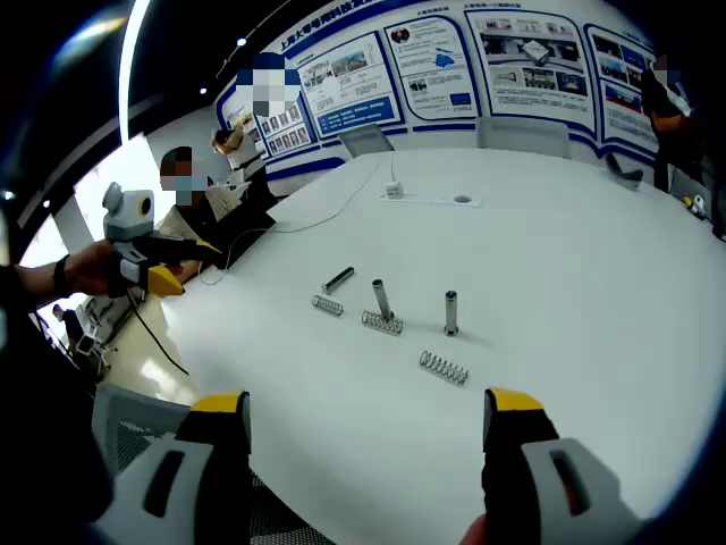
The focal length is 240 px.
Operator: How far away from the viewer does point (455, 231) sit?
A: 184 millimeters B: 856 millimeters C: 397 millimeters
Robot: C
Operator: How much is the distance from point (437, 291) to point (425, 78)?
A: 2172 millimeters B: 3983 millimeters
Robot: A
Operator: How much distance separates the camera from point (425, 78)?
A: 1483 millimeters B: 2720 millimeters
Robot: A
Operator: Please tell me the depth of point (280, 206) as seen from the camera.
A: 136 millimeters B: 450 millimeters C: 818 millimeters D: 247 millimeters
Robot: C
